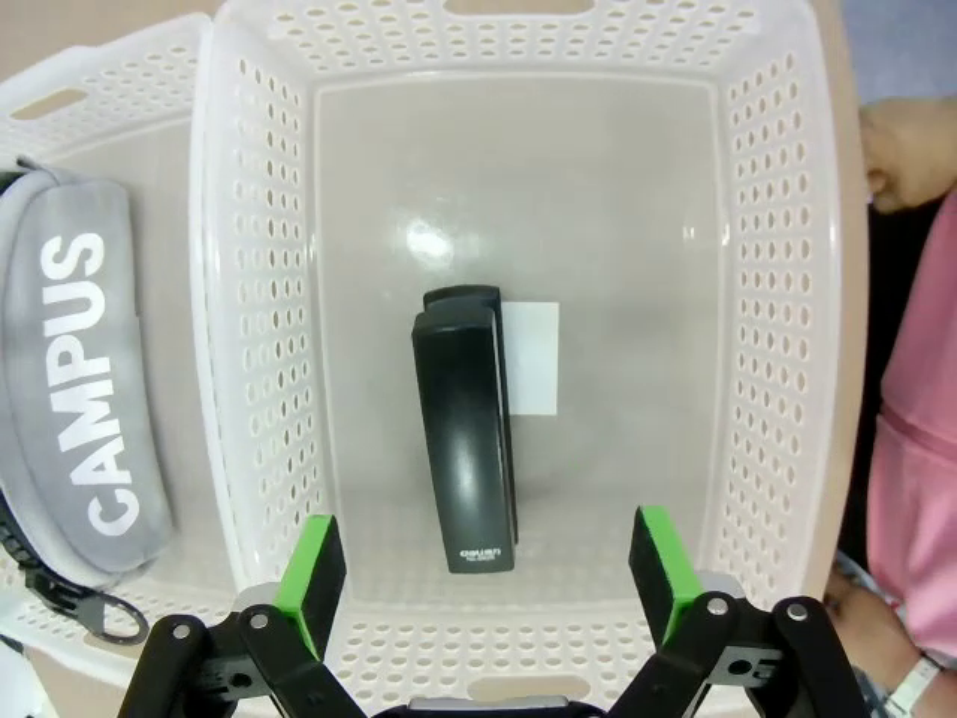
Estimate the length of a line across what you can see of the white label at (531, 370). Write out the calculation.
Real span ≈ 5.0 cm
Endpoints: (531, 302), (531, 415)
Span in pixels = 415 - 302 = 113 px
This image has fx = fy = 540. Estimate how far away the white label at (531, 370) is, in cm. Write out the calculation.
Distance from the camera = focal length × real span / span in pixels = 540 × 5.0 / 113 = 23.9 cm
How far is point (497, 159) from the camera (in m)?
0.22
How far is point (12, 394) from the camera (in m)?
0.17
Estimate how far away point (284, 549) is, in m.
0.20
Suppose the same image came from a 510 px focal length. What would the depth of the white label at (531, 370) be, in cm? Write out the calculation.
Distance from the camera = focal length × real span / span in pixels = 510 × 5.0 / 113 = 22.6 cm
